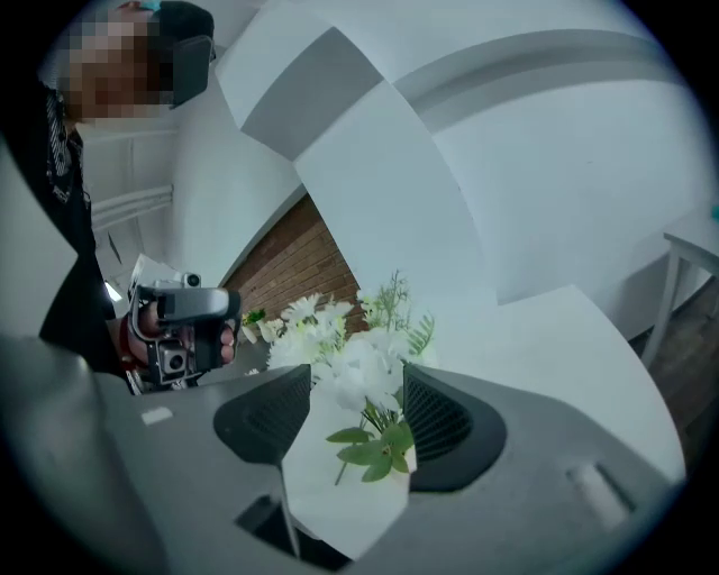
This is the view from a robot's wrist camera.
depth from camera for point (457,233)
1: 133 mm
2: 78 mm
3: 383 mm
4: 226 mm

3

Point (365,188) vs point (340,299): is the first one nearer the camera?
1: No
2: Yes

2

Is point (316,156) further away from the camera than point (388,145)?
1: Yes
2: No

1

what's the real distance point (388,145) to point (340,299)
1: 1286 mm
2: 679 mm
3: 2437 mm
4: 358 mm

2

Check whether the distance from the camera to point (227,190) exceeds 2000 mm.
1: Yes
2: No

2

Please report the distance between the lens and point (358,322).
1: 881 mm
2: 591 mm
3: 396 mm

1

